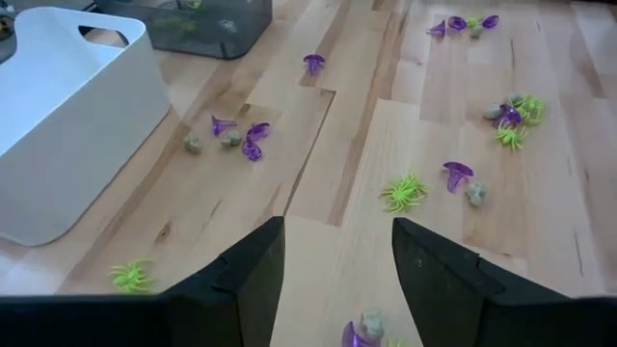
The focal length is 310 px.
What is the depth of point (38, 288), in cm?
21.4
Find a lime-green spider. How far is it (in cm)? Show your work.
Position in the image: (511, 136)
Edges: (497, 133), (522, 139)
Span in the image = sqrt((522 - 497)^2 + (139 - 133)^2) = 26 px
Actual span ≈ 2.4 cm
Distance from the camera = focal length * actual span / span in the image = 310 * 2.4 / 26 = 28.6 cm
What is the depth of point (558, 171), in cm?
26.0
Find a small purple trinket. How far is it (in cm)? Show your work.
Position in the image: (459, 170)
Edges: (444, 163), (460, 180)
Span in the image = sqrt((460 - 444)^2 + (180 - 163)^2) = 23 px
Actual span ≈ 1.9 cm
Distance from the camera = focal length * actual span / span in the image = 310 * 1.9 / 23 = 25.6 cm
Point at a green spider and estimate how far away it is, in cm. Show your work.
Position in the image: (406, 191)
Edges: (400, 178), (410, 206)
Span in the image = sqrt((410 - 400)^2 + (206 - 178)^2) = 30 px
Actual span ≈ 2.4 cm
Distance from the camera = focal length * actual span / span in the image = 310 * 2.4 / 30 = 24.8 cm
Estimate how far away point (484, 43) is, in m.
0.38
